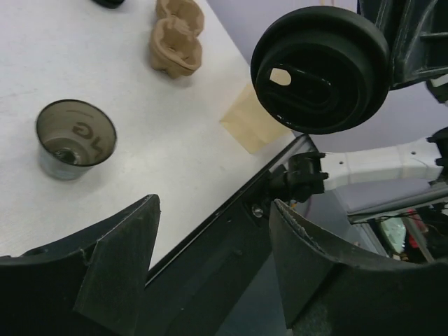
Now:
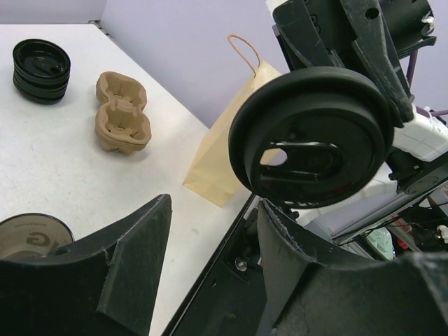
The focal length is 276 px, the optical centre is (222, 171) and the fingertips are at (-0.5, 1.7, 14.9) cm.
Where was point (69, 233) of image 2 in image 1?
[113, 131]
